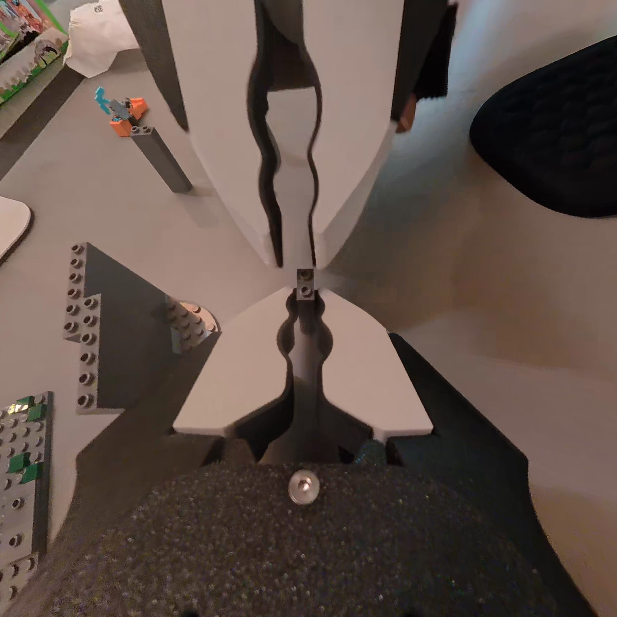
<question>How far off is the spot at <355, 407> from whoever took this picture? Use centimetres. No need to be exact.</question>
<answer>7 cm.</answer>
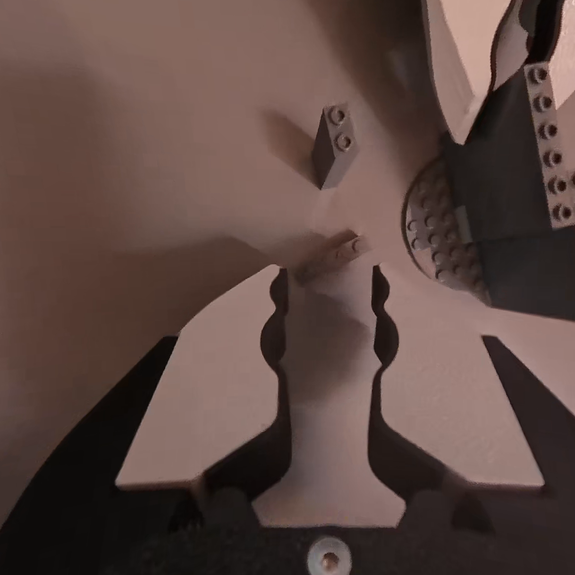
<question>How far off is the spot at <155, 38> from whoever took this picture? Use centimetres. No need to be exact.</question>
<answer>16 cm.</answer>
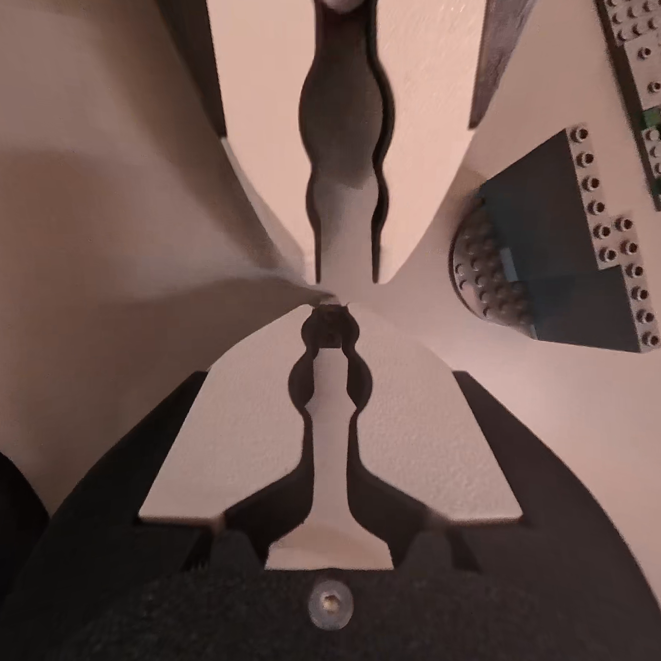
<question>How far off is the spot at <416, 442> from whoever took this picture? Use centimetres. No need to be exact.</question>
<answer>8 cm.</answer>
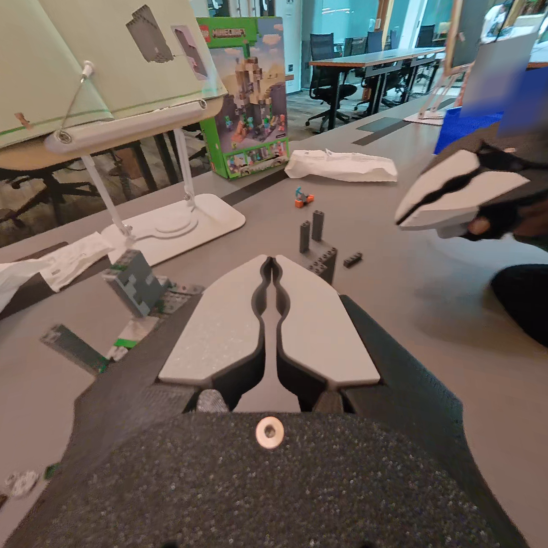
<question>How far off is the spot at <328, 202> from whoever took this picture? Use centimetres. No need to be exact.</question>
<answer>46 cm.</answer>
